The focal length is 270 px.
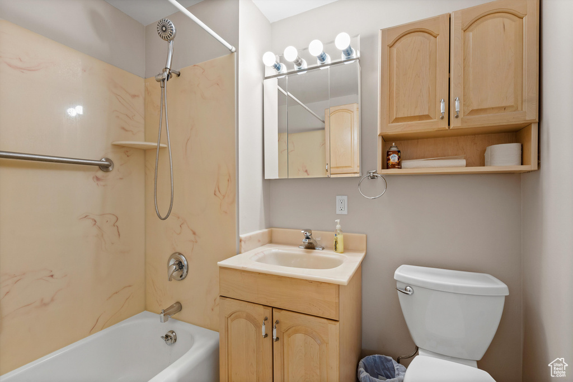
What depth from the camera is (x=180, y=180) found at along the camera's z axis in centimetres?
171

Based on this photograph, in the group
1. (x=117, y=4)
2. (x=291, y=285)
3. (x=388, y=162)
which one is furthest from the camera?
(x=117, y=4)

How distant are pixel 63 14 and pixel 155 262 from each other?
4.98 ft

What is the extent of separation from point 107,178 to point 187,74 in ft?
2.66

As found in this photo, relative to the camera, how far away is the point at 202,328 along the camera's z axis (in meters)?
1.61

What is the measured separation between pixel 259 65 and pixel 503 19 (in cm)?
128

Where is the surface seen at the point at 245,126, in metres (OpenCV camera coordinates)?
(-0.25, -0.39, 1.62)

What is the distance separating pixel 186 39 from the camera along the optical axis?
1.72 meters

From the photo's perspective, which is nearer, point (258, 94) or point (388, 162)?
point (388, 162)

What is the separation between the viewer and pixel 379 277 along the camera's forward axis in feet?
5.12

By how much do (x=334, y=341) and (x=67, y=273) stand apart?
1425 mm

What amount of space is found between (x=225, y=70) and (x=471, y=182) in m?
1.49

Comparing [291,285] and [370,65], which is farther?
[370,65]

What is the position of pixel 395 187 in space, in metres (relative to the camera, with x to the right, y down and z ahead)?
(0.63, -0.02, 1.52)

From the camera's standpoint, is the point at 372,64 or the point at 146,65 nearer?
the point at 372,64

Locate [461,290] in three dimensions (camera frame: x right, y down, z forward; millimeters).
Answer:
(764, 433, 1155)

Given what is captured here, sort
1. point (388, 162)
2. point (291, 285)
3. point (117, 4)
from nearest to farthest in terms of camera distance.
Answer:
point (291, 285) → point (388, 162) → point (117, 4)

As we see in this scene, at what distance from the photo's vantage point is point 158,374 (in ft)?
3.83

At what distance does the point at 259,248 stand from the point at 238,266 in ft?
1.20

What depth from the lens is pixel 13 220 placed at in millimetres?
1226

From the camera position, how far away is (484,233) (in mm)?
1352

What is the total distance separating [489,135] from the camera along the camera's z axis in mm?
1320

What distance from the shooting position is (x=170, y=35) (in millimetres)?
1386
